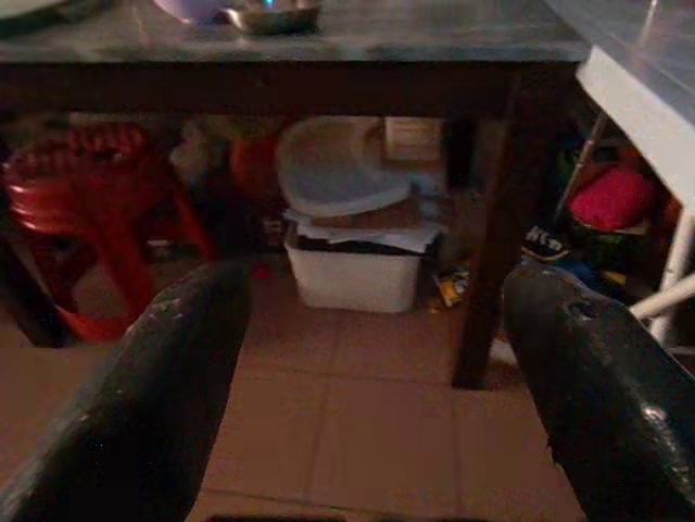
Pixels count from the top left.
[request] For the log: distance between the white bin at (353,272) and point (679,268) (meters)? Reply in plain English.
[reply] Roughly 0.605 m in a straight line.
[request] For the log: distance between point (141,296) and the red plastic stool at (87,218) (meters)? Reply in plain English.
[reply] Roughly 0.202 m in a straight line.
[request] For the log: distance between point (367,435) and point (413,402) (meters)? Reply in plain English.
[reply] Roughly 0.115 m in a straight line.
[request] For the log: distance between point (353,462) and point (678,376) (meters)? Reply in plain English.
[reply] Roughly 0.848 m in a straight line.
